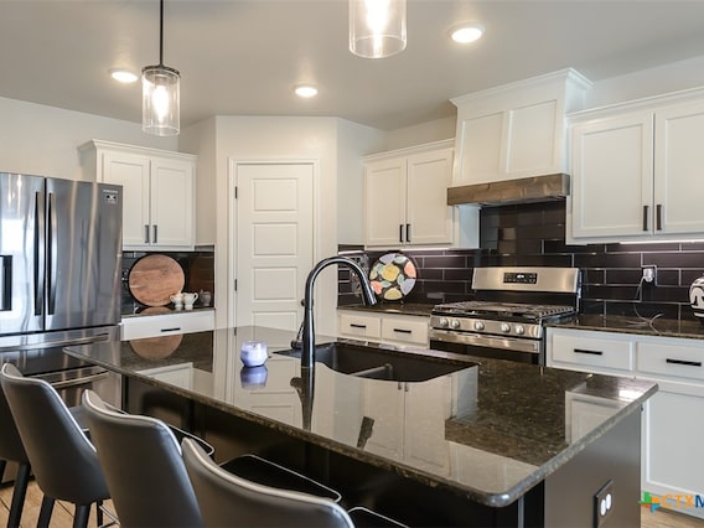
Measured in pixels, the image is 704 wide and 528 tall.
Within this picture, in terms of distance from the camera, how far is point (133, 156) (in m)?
3.84

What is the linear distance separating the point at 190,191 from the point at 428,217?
6.57ft

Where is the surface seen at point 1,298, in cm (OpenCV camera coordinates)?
(-200, 19, 284)

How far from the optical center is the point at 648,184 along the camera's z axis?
9.24 ft

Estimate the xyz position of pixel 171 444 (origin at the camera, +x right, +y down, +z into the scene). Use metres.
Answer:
(-0.36, 0.36, 1.00)

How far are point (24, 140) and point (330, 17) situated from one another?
261 cm

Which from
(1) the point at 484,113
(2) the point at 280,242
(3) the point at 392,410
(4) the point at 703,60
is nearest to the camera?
(3) the point at 392,410

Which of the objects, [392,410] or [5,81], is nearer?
[392,410]

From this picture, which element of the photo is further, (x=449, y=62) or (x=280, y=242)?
(x=280, y=242)

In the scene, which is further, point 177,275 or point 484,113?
point 177,275

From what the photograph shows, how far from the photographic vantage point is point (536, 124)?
320 cm

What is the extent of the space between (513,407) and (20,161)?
386 centimetres

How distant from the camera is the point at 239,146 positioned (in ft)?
13.3

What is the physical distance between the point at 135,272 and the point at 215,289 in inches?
26.4

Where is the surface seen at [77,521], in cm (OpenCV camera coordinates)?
(-83, 78, 151)

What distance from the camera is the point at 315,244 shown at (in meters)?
4.06

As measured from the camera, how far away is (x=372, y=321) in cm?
385

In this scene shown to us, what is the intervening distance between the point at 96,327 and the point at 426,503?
2.76m

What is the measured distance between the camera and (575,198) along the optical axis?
3091mm

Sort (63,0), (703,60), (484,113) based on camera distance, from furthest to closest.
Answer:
(484,113) > (703,60) > (63,0)

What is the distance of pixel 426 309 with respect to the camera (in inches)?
149

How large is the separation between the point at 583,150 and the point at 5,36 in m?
3.31

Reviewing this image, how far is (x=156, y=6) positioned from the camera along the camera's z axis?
232 centimetres
